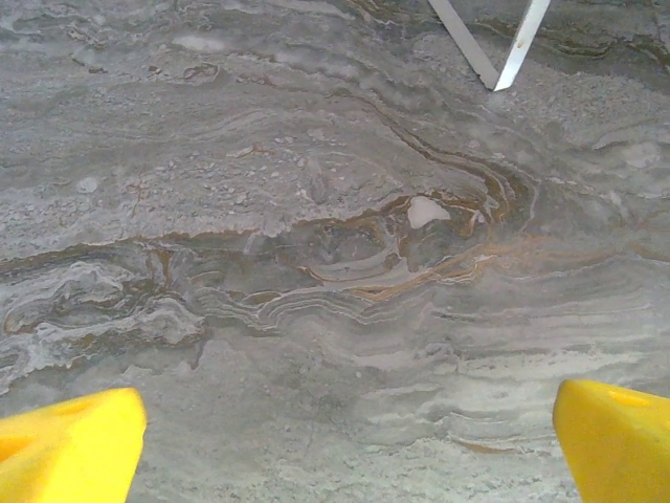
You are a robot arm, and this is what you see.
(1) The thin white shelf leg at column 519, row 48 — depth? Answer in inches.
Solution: 8.5 inches
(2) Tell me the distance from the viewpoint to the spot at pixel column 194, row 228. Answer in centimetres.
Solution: 20.9 centimetres
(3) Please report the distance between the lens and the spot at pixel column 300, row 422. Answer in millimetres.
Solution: 174 millimetres
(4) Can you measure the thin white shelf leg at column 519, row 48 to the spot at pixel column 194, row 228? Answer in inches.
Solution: 7.7 inches
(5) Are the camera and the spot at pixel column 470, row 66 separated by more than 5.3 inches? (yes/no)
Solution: yes
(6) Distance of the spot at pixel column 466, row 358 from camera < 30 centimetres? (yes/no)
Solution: yes
